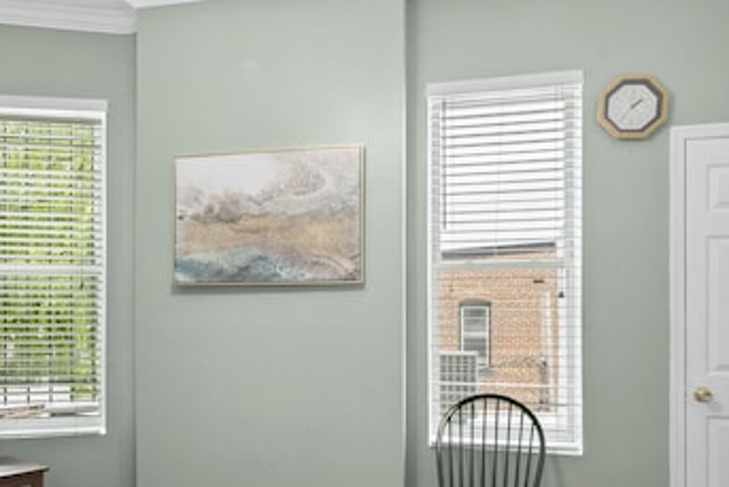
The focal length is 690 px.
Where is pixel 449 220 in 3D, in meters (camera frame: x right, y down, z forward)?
(0.42, -0.11, 3.62)

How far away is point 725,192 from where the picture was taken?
11.0 ft

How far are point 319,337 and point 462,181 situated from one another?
3.52ft

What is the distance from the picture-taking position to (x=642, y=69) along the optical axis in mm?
3507

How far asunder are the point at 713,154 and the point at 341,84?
174 centimetres

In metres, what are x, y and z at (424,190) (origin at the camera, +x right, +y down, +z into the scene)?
(0.29, -0.26, 3.62)

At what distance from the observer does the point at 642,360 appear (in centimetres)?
338

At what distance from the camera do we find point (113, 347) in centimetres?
380

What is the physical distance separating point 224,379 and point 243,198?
0.93 metres

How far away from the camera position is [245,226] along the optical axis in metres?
3.50

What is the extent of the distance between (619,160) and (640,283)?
59cm

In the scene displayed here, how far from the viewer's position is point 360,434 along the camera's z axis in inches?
132

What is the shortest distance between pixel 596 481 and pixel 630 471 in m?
0.16

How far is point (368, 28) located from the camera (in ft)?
11.5

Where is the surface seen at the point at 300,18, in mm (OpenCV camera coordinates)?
(-334, -1124, 3576)

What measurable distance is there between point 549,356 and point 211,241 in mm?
1784

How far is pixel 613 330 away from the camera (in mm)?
3417

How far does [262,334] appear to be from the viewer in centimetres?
346
